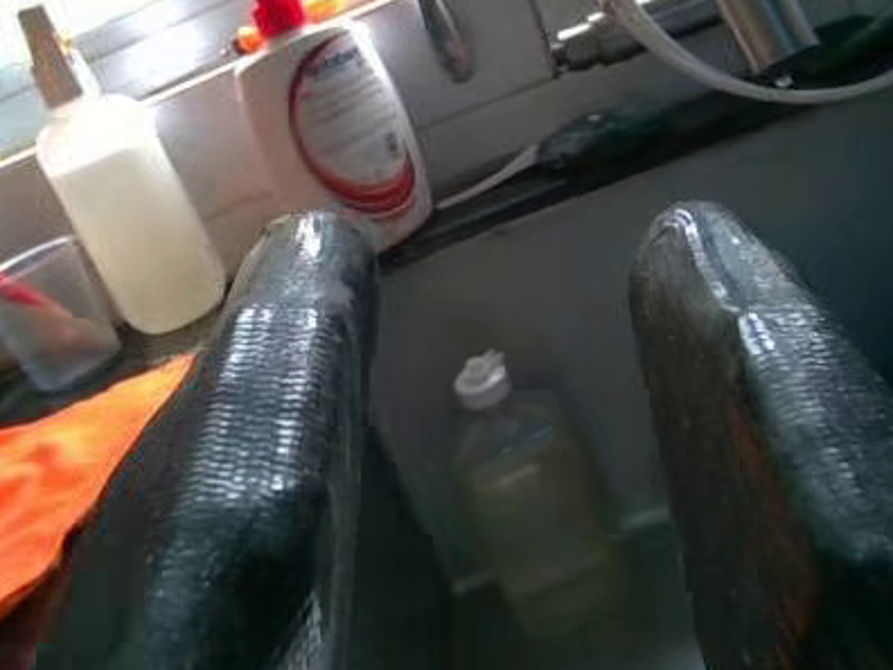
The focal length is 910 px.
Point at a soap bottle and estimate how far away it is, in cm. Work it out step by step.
Pixel: (104, 163)
Opposite edges: (32, 13), (187, 323)
Size in pixels = √((187 − 32)² + (323 − 13)²) = 347 px
True size ≈ 19.6 cm
Distance = focal length × true size ÷ size in pixels = 910 × 19.6 ÷ 347 = 51.4 cm
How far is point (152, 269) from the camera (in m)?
0.534
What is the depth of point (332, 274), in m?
0.084
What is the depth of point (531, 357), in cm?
52.9
